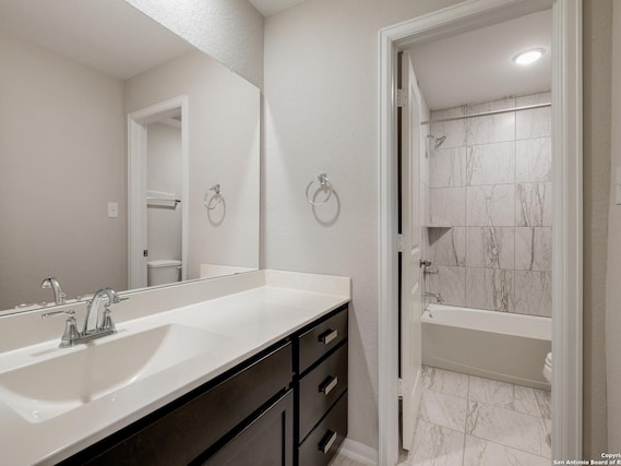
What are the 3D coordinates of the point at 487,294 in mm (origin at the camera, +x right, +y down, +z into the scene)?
(1713, 595, 3028)

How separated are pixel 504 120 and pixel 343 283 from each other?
252cm

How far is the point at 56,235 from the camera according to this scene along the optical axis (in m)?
0.93

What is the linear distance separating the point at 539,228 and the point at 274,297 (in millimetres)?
2634

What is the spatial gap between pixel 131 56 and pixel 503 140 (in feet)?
10.2

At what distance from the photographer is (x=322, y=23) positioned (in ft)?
5.28

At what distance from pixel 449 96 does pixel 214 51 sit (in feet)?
7.37

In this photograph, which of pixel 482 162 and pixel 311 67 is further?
pixel 482 162

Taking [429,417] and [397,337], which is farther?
[429,417]

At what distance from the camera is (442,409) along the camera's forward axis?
2.00m

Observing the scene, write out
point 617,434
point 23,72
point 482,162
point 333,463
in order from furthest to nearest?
point 482,162
point 333,463
point 617,434
point 23,72

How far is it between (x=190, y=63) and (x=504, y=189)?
2.90 m

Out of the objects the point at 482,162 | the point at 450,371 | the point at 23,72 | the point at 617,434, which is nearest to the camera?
the point at 23,72

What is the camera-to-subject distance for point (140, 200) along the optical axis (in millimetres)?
1165

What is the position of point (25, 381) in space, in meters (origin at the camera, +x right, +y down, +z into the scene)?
(-0.69, 0.36, 0.71)

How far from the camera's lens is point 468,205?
311 centimetres

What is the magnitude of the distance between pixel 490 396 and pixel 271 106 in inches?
94.9

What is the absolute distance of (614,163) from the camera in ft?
3.55

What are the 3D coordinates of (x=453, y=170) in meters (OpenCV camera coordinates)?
(1.46, -0.64, 3.17)

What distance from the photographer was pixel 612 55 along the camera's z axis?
3.61 feet

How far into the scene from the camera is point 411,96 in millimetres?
1677

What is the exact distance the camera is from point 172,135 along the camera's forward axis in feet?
4.25

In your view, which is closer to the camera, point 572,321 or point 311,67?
point 572,321
